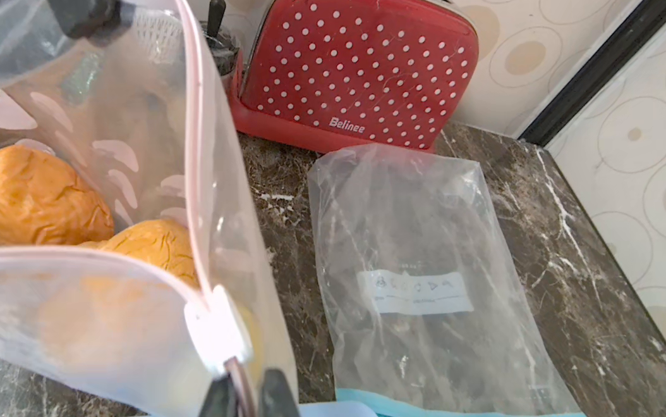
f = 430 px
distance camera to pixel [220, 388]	8.7 centimeters
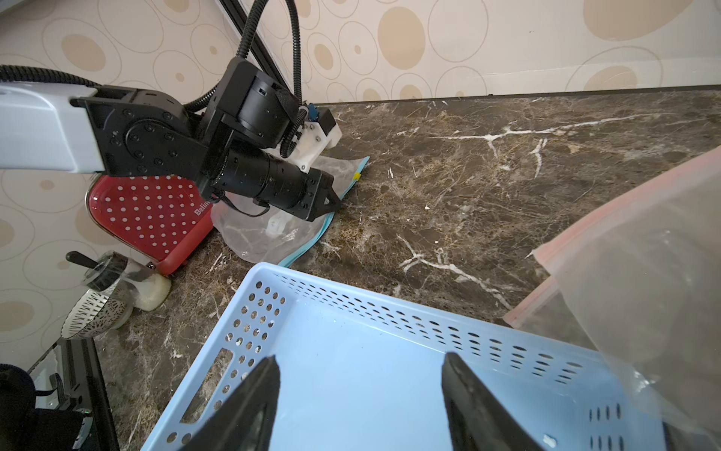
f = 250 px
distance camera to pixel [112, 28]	51.1 centimeters
